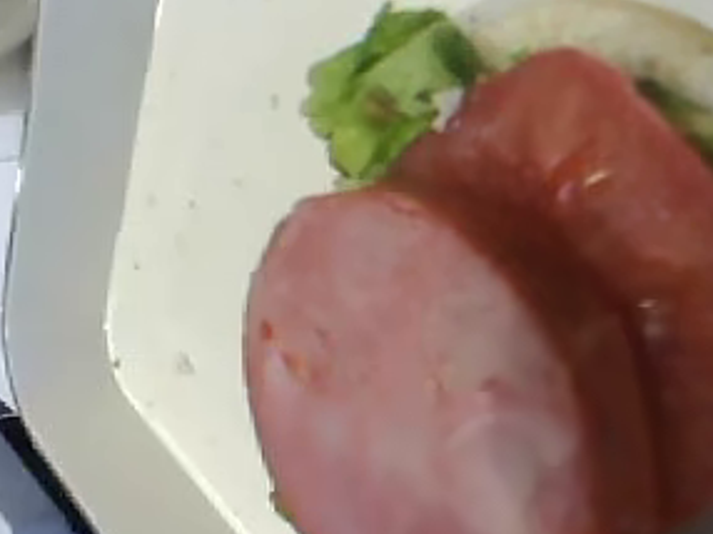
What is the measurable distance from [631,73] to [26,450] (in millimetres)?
380

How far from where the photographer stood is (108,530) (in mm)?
268

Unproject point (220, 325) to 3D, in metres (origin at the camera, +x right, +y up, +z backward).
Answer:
(-0.030, -0.013, -0.264)

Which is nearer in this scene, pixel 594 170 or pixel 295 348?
pixel 594 170

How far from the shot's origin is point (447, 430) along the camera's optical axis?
149mm

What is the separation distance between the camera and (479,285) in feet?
0.47

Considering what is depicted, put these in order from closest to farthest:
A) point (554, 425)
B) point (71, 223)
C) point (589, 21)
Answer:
point (554, 425)
point (589, 21)
point (71, 223)

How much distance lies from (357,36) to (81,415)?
12.8 cm

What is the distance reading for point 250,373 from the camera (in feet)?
0.60

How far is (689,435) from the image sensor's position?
0.480ft

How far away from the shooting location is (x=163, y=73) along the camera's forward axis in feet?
0.88

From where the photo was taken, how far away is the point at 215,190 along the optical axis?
0.26 m

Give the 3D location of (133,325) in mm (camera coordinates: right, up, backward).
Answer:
(-55, -14, -295)

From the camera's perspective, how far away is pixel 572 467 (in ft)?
0.46

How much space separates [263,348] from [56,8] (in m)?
0.12

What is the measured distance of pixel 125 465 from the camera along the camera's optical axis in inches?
11.15

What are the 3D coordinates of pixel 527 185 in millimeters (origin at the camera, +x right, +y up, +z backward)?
(21, 10, -154)

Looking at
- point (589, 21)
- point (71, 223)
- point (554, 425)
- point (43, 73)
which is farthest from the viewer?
point (71, 223)

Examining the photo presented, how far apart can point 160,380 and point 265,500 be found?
0.147 ft

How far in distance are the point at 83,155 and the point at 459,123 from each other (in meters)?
0.14

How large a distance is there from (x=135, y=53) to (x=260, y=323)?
4.51 inches

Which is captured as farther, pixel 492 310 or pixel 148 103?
pixel 148 103

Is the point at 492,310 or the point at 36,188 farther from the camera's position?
the point at 36,188
